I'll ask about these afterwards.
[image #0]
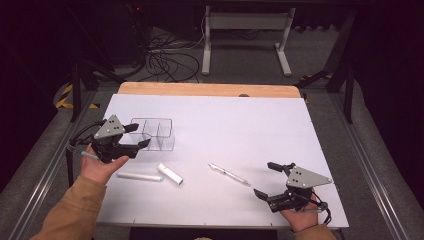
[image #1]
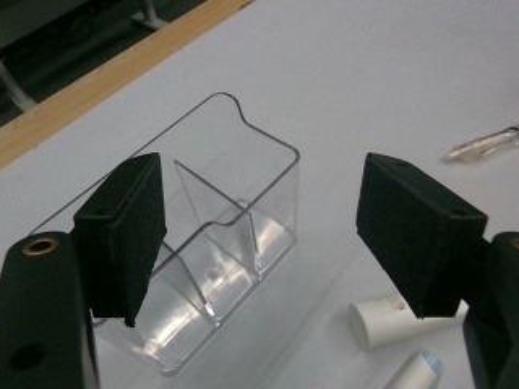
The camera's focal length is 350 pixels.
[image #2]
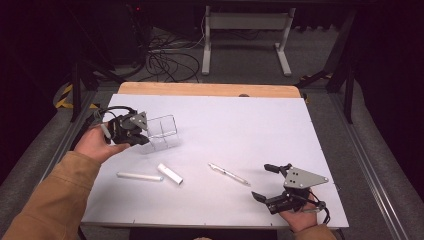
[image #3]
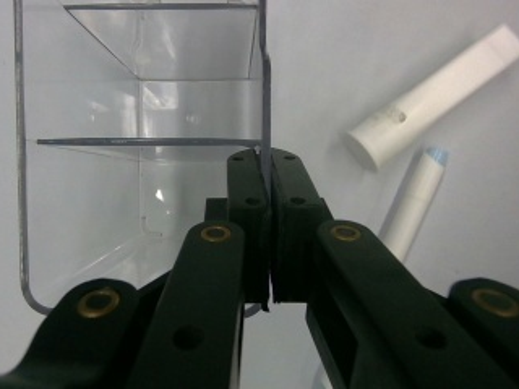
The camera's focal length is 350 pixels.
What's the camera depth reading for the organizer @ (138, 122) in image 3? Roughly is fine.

Around 21 centimetres

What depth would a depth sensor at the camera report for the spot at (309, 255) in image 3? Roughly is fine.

Around 8 centimetres

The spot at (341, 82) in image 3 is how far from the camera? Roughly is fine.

Around 20 centimetres

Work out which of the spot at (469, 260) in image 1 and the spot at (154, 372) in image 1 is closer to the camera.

The spot at (469, 260) in image 1

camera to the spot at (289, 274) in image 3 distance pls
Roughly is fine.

Around 9 centimetres

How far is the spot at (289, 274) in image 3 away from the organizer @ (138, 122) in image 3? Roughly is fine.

Around 16 centimetres

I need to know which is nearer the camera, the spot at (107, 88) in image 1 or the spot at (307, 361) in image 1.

The spot at (307, 361) in image 1

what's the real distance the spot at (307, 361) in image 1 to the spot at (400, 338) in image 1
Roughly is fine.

Around 5 centimetres

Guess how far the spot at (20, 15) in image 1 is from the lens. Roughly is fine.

Around 132 centimetres

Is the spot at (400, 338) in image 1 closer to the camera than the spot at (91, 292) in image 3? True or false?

False

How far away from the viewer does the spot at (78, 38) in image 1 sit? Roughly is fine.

Around 183 centimetres

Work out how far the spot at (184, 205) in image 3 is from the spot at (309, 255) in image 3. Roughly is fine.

Around 14 centimetres

